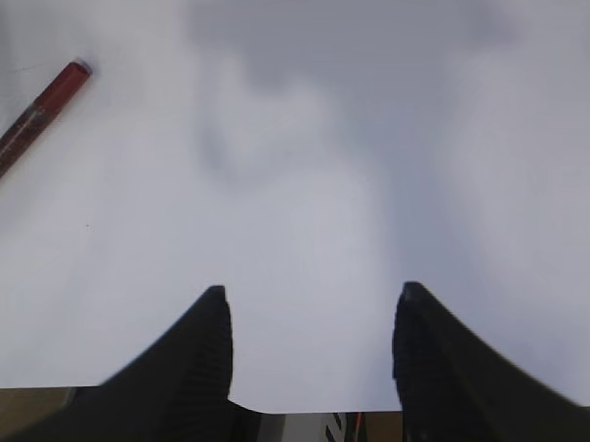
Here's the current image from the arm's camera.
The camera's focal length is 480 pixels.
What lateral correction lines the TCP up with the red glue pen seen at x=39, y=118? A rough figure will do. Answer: About 15 centimeters to the left.
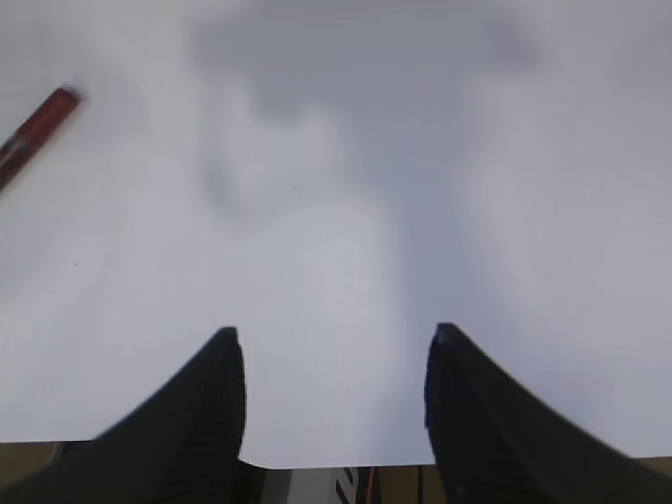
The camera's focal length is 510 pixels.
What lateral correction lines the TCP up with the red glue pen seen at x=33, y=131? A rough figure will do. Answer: About 15 centimeters to the left.
